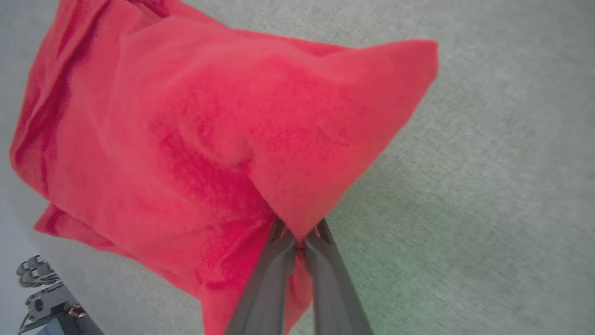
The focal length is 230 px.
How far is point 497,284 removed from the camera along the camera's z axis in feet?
0.38

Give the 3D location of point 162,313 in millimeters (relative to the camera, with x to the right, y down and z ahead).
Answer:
(-91, 100, 153)

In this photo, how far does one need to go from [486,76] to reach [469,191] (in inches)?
2.74

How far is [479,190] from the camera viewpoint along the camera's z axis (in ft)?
0.40

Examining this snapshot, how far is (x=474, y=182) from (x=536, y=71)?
8.0 cm

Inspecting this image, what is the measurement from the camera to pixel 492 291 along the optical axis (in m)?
0.12

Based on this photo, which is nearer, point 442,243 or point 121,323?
point 442,243

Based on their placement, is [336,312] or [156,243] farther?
[156,243]

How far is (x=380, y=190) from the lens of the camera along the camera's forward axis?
13.0 cm

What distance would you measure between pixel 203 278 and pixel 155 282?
0.165 ft

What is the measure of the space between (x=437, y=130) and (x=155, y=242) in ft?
0.59

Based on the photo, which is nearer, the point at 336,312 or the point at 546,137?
the point at 336,312

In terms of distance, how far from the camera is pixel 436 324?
11.9 cm

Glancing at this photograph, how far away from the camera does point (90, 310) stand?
0.570 ft

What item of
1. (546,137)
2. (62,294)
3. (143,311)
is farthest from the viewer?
(62,294)

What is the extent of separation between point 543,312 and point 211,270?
0.18 meters

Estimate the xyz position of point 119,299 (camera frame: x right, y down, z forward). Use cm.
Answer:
(-13.0, 9.7, 16.5)

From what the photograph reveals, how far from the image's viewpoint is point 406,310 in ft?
0.40

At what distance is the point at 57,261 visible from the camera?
18.7 centimetres

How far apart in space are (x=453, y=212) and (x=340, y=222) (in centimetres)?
6.1

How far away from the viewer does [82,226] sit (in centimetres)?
16.8

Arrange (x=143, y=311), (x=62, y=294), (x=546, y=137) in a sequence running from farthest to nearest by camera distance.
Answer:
1. (x=62, y=294)
2. (x=143, y=311)
3. (x=546, y=137)

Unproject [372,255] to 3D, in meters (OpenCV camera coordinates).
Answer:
(0.042, 0.049, 0.127)
